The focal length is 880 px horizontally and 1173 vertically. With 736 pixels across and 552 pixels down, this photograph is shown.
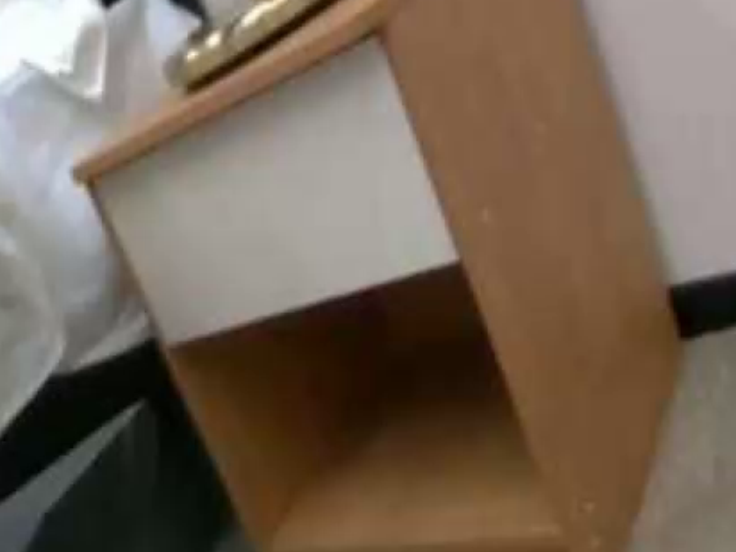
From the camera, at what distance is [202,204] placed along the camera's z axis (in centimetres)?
79.6

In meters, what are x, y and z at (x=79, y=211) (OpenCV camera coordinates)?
(-0.283, -0.049, 0.895)

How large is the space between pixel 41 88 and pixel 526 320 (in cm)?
55.7

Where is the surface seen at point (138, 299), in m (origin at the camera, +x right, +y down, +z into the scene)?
(-0.233, 0.017, 0.928)

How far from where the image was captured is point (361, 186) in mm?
692

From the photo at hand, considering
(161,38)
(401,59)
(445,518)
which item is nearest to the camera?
(401,59)

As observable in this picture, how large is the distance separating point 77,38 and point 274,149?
38.2cm

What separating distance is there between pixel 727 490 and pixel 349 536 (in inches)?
14.90

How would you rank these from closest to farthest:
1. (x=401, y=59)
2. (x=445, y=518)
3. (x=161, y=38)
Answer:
(x=401, y=59)
(x=445, y=518)
(x=161, y=38)

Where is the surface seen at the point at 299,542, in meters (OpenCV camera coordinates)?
(-0.071, 0.214, 0.962)

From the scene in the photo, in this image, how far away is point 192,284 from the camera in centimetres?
84.9

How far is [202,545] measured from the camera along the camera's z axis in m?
1.183

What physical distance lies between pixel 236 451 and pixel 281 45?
14.95 inches

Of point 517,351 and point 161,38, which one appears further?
point 161,38

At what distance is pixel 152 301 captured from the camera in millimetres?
890

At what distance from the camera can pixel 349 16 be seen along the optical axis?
0.633 m

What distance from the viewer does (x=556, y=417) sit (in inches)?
29.04

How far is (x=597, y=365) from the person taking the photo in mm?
798

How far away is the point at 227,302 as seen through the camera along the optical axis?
0.834 meters

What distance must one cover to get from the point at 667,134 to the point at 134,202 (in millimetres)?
538

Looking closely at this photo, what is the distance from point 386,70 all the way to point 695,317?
0.491m

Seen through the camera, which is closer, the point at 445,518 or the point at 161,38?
the point at 445,518
